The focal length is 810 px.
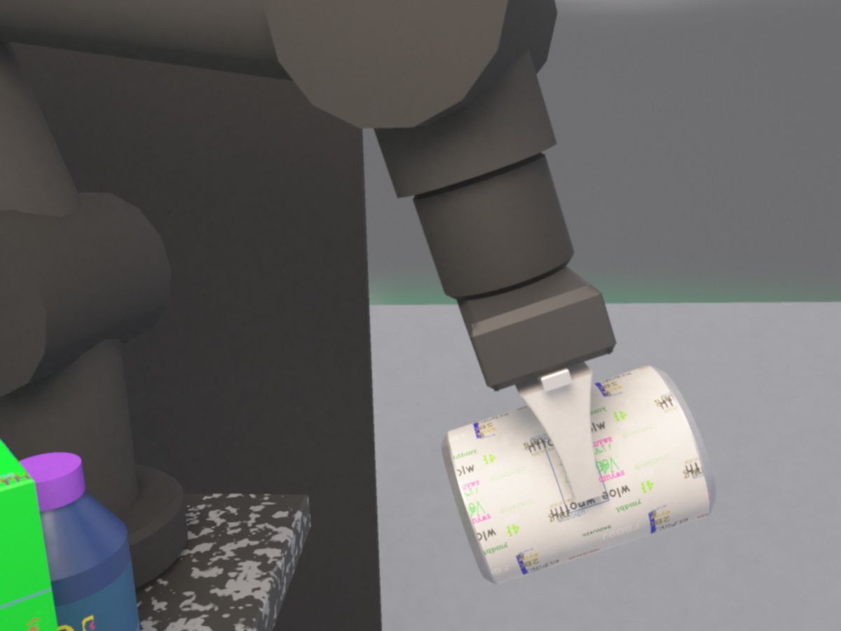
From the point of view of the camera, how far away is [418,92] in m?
0.295

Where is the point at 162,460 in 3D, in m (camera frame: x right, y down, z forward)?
(-0.286, 0.161, 0.892)

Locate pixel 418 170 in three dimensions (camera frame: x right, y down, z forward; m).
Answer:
(-0.001, -0.058, 0.325)

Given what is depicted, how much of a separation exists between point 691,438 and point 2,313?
1.091ft

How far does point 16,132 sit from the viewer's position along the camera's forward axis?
422 millimetres

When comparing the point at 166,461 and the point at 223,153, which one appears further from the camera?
the point at 166,461

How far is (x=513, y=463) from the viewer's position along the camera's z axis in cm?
35.3

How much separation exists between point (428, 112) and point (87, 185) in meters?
0.625

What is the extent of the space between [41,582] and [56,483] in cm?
8.5

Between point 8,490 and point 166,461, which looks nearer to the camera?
point 8,490

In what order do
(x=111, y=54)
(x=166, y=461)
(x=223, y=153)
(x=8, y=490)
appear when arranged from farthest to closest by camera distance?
(x=166, y=461)
(x=223, y=153)
(x=111, y=54)
(x=8, y=490)

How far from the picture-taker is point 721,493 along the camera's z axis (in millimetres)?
2534

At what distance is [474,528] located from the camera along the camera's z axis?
0.348 m

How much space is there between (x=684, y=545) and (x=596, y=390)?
208.1 cm

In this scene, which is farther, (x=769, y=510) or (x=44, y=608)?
(x=769, y=510)

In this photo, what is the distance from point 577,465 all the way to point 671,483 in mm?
47

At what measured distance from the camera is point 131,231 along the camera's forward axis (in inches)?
18.24

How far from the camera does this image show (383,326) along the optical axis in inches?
177.13

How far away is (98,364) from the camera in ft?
1.469

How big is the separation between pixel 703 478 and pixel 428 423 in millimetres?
2817

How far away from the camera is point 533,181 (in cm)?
33.0

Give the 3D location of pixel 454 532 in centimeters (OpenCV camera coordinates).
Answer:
(9.9, 63.0, 234.3)

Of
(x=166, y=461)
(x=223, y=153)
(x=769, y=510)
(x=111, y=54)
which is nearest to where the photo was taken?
(x=111, y=54)
